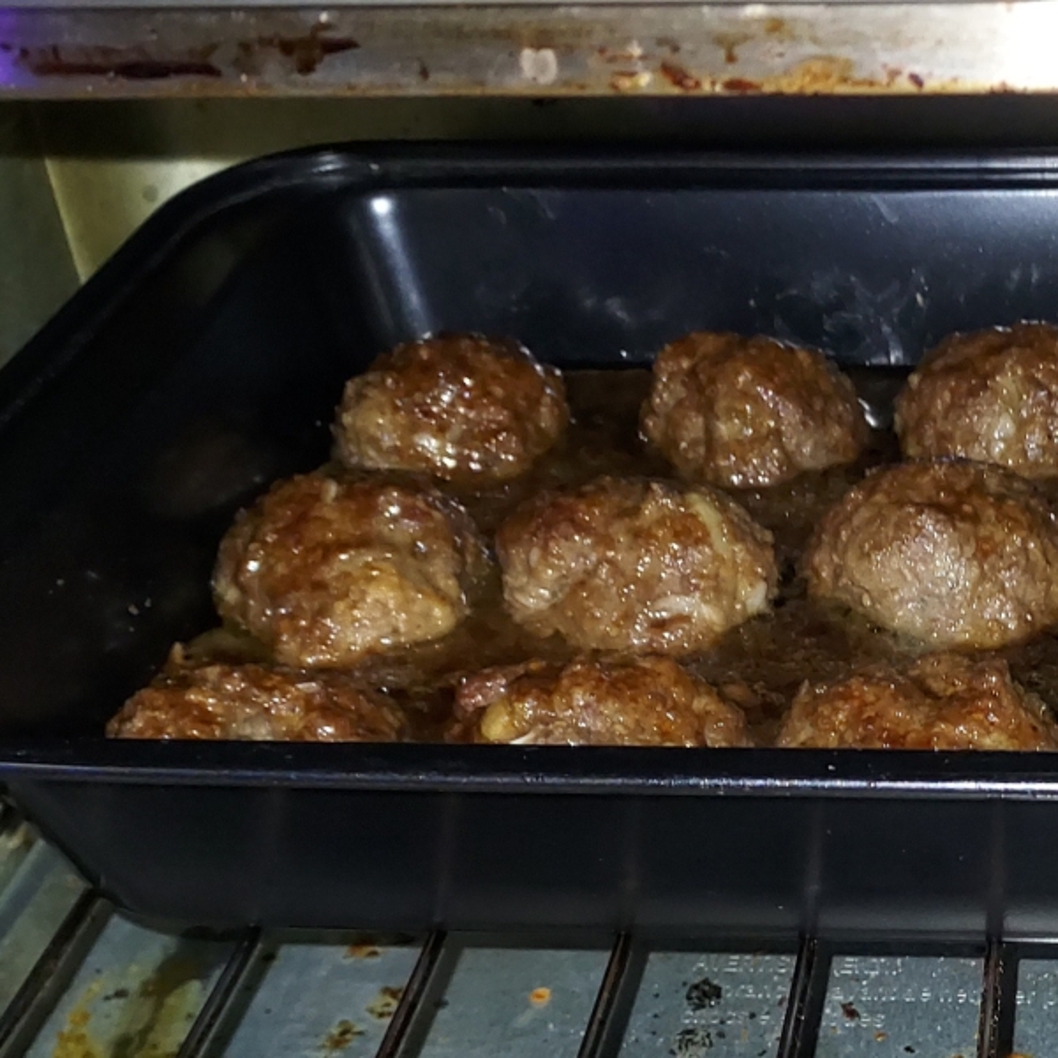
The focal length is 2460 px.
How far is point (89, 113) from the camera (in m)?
0.493
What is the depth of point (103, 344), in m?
0.424
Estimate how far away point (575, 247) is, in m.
0.471
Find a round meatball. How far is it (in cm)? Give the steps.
Location: (258, 709)
Endpoints: (124, 706), (402, 716)
Size in pixels = √((402 − 124)² + (716 − 706)²) = 278 px
Physical size ≈ 4.4 cm
Distance from the camera = focal length × physical size / size in pixels = 2460 × 4.4 / 278 = 38.9 cm
